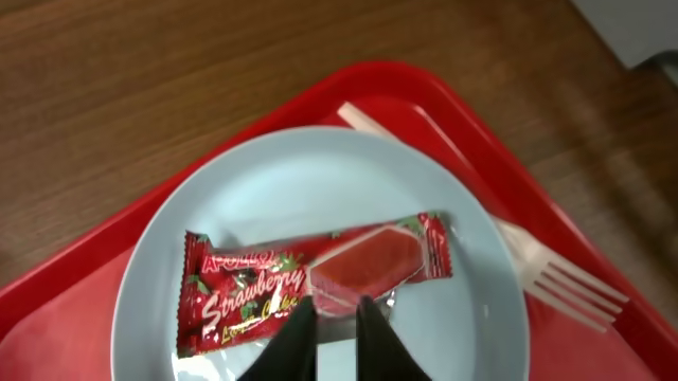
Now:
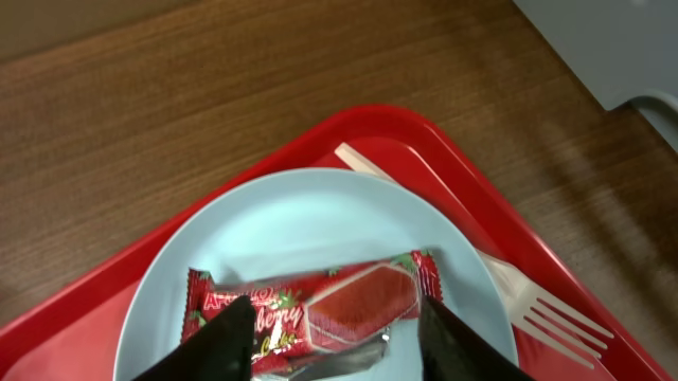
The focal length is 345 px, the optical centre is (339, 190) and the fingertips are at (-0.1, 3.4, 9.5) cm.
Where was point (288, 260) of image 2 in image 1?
[289, 224]
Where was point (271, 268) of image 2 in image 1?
[272, 231]
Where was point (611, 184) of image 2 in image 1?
[629, 146]
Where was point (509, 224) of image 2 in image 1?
[522, 188]
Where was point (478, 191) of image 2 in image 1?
[489, 152]
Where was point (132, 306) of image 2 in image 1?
[128, 270]
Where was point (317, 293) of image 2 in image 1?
[319, 256]
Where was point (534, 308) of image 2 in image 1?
[545, 273]
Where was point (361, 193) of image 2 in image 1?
[366, 154]
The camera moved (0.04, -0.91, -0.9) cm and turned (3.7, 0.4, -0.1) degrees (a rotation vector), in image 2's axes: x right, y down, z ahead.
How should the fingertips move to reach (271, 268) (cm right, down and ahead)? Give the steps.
In image 1: (272, 231)
Lens distortion: small
Corrected for the turn = (272, 231) rotated by (-3.7, -0.4, 0.1) degrees = (269, 254)
Shift in y = 254 - 268 = -14 px
Pixels from centre = 254 - 190 = 64 px
Depth = (focal length * move down - pixels from centre * move ahead) / shift = (345 * (-0.91) - 64 * (-0.9)) / (-14) = (-313.95 - (-57.6)) / (-14) = -256.35 / (-14) = 18.3 cm
Right of the camera = (x - centre x) * depth / focal length = (271 - 339) * 18.3 / 345 = -3.6 cm
Down from the camera = (y - centre y) * depth / focal length = (268 - 190) * 18.3 / 345 = 4.1 cm
From the fingertips = (right, down, depth) - fingertips = (-3.6, 4.1, 18.3) - (-0.1, 3.4, 9.5) = (-3.5, 0.7, 8.8) cm
Between the fingers? no
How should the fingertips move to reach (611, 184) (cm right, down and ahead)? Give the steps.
In image 1: (629, 146)
Lens distortion: small
Corrected for the turn = (629, 146) rotated by (-3.7, -0.4, 0.1) degrees = (623, 169)
Shift in y = 169 - 184 = -15 px
Pixels from centre = 169 - 190 = -21 px
Depth = (focal length * move down - pixels from centre * move ahead) / shift = (345 * (-0.91) - (-21) * (-0.9)) / (-15) = (-313.95 - 18.9) / (-15) = -332.85 / (-15) = 22.2 cm
Right of the camera ~ 17.7 cm
Down from the camera ~ -0.4 cm
From the fingertips = (right, down, depth) - fingertips = (17.7, -0.4, 22.2) - (-0.1, 3.4, 9.5) = (17.8, -3.8, 12.7) cm
Between the fingers? no
